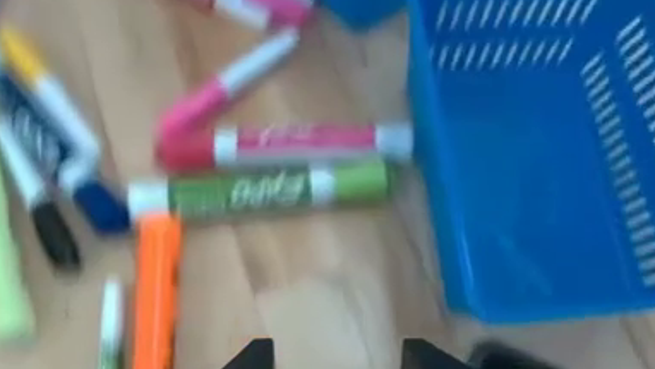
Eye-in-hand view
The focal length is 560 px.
- If things can only be pushed leftward in the camera's view, which of the orange marker near (x=158, y=227) or the green marker near (x=276, y=189) should be pushed to widen the gap between them?
= the orange marker
- After mirroring the image left-to-right, would the orange marker near (x=158, y=227) sit to the right or left of the pink-red marker near (x=276, y=146)?
= right
